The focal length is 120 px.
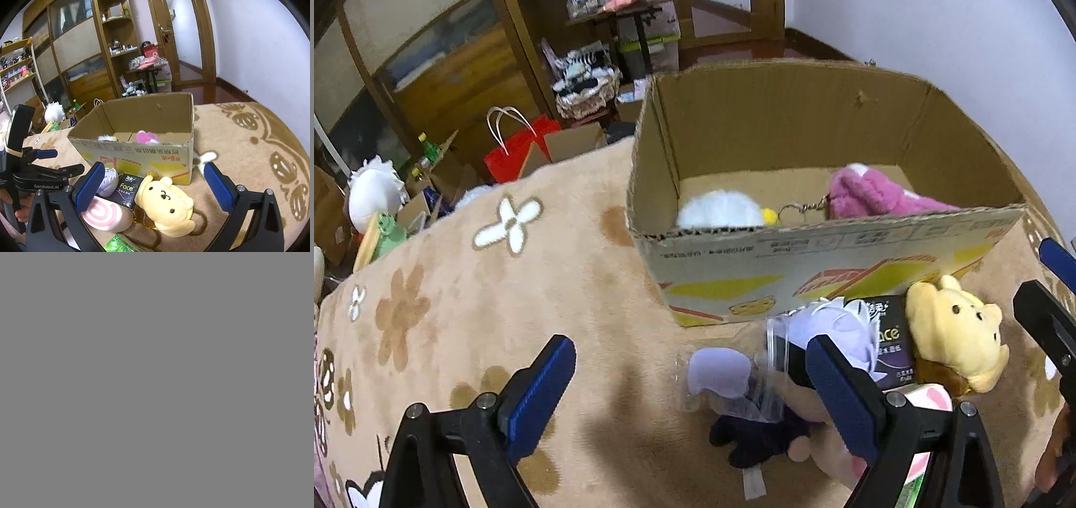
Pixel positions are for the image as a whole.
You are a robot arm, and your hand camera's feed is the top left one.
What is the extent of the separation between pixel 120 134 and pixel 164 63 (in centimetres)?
114.9

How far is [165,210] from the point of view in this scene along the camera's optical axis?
5.16 inches

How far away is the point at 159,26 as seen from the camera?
1276mm

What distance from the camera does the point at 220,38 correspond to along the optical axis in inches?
49.36

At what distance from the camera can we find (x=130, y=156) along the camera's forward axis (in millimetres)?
171

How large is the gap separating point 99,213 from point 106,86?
1430 mm

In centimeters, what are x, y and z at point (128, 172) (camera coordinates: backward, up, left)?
(-21.3, -8.3, 5.1)

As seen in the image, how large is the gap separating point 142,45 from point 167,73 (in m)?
0.574

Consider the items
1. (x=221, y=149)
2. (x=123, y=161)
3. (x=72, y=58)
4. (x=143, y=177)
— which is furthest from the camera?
(x=72, y=58)

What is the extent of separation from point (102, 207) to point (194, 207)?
0.472ft

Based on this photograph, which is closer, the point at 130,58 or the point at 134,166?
the point at 134,166

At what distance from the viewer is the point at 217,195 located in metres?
0.074

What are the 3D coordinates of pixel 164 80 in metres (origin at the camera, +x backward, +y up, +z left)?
(-1.423, 0.603, -0.113)

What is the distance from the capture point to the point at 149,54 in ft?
4.631

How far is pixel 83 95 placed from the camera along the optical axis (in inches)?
53.54

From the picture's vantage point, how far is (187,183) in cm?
18.9

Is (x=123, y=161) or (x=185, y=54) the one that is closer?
(x=123, y=161)
